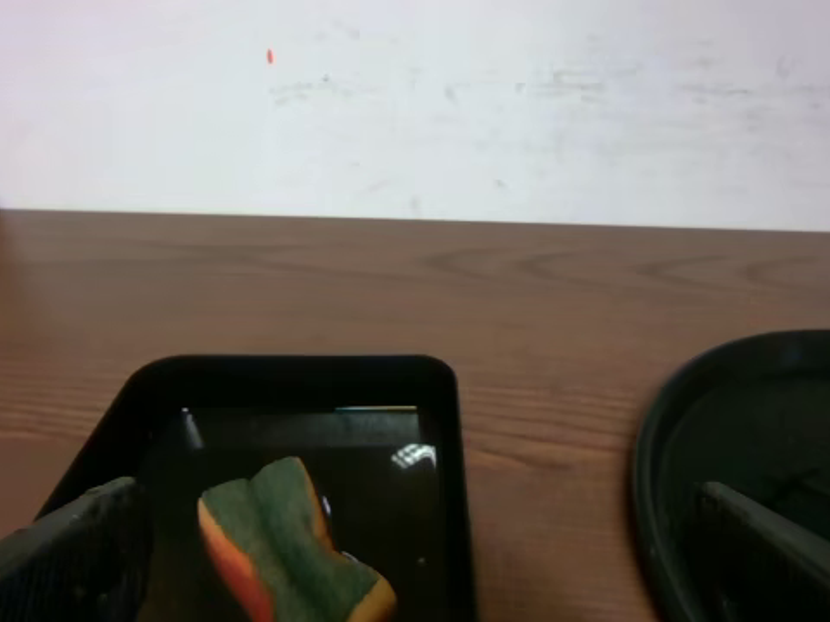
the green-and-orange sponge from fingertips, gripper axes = Left by 4.9 centimetres; down by 12.3 centimetres; forward by 8.2 centimetres.
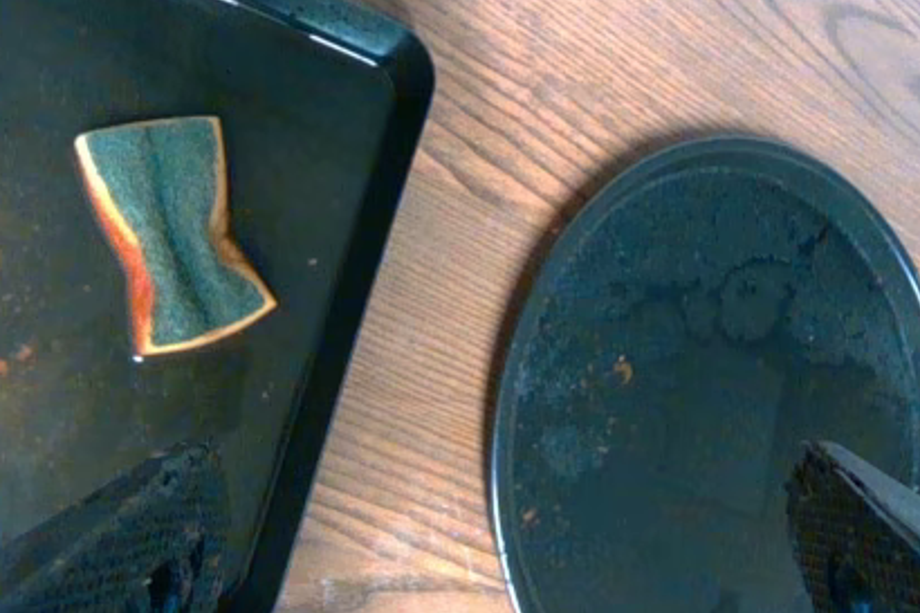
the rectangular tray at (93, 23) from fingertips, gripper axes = Left by 17.8 centimetres; up by 1.1 centimetres; forward by 24.3 centimetres.
